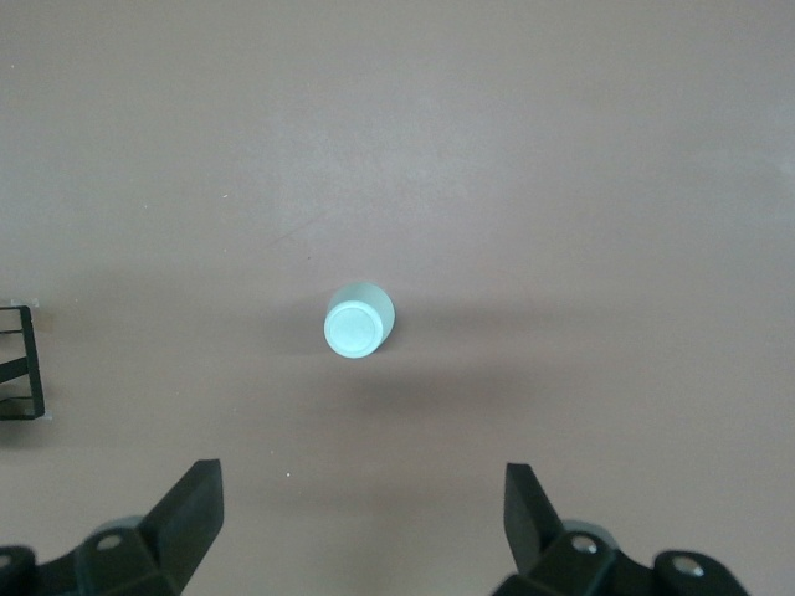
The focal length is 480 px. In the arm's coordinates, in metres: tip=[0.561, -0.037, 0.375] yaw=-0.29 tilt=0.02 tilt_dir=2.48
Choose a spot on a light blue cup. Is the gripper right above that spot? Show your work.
Light blue cup: pixel (360, 319)
Where the gripper would land: (392, 319)
Gap right in the picture ≈ -0.029 m
Gap up in the picture ≈ 0.009 m
Picture right, in the arm's axes = (cos(yaw), sin(yaw)) = (cos(-0.29), sin(-0.29)) = (0.958, -0.286)
Picture up, in the arm's axes = (-sin(yaw), cos(yaw)) = (0.286, 0.958)
Move = gap right × picture right + gap up × picture up = -0.029 × (0.958, -0.286) + 0.009 × (0.286, 0.958) = (-0.025, 0.017) m
Target = tip + move = (0.561, -0.037) + (-0.025, 0.017) = (0.536, -0.020) m
Length of the move = √((-0.025)² + 0.017²) = 0.030 m
Lined up (within 0.02 m)? 0.030 ≥ 0.02, so no
